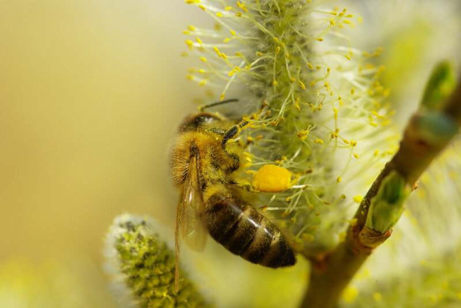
How far is the green bud near (388, 203) from me, looking through this camera (inches)? Maybe 1.8 in.
So how far is the green bud near (388, 203) from the yellow pollen basket near (272, 179) (inches)? Straight line: 0.5 in.
If I drew a straight line from the spot at pixel (243, 169) to the spot at pixel (418, 259), how long would it be (inches)? Straight line: 0.8 in.
Let me know the depth of the honey bee. (in inches) It's 2.2 in away.
In this picture, how far from the camera is the yellow pollen basket (inches)? It's about 2.2 in away.
what depth is the spot at pixel (418, 259) at
(in inches) 2.6 in or so.
